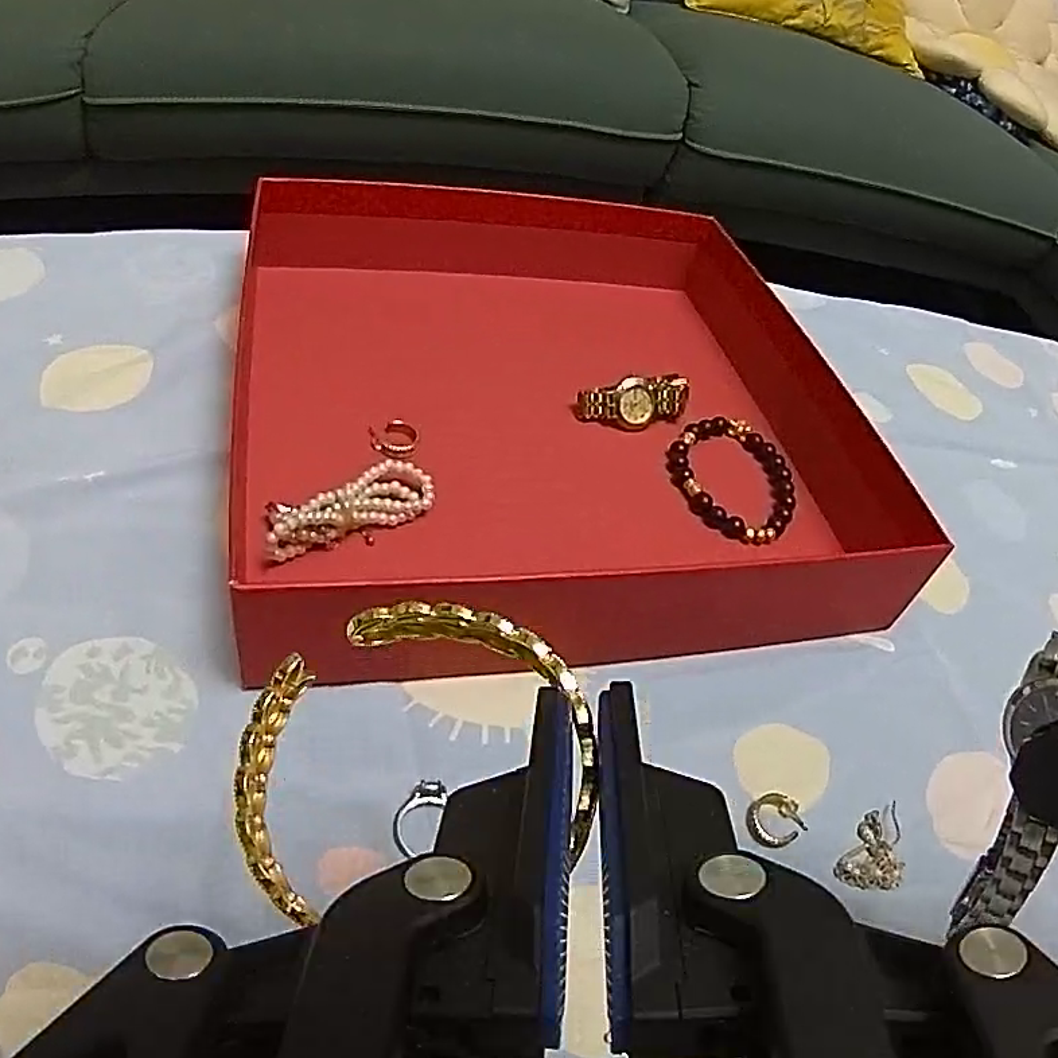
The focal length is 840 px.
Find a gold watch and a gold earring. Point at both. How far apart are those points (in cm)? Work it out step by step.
Gold watch: at (631, 403), depth ≈ 35.6 cm
Gold earring: at (773, 817), depth ≈ 24.3 cm
Offset across the image ≈ 14.7 cm
Depth offset = 35.6 − 24.3 = 11.3 cm
Total distance = √(offset across the image² + depth offset²) = √(14.7² + 11.3²) = 18.5 cm
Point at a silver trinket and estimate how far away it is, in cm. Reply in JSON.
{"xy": [871, 851], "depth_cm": 24.0}
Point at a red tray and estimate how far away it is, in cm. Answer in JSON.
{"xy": [561, 609], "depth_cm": 23.7}
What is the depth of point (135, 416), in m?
0.290
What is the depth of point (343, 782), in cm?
21.7
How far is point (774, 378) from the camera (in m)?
0.383
